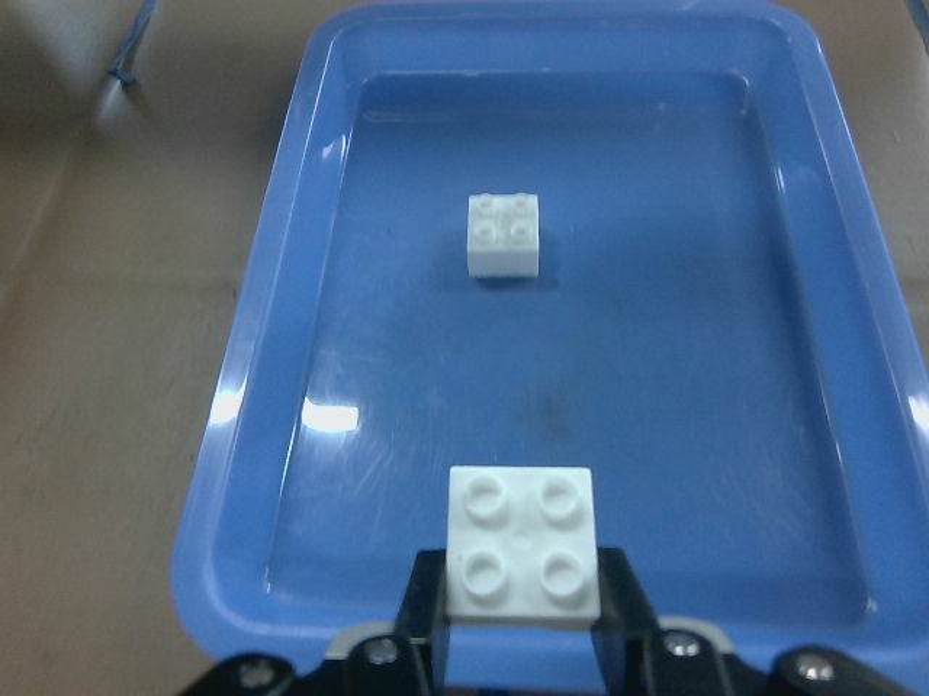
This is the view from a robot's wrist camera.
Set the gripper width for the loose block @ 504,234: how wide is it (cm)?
The loose block @ 504,234: about 3.2 cm.
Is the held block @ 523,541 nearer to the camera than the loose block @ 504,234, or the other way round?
That's the held block.
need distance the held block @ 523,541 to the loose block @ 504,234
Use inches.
Looks like 7.1 in.
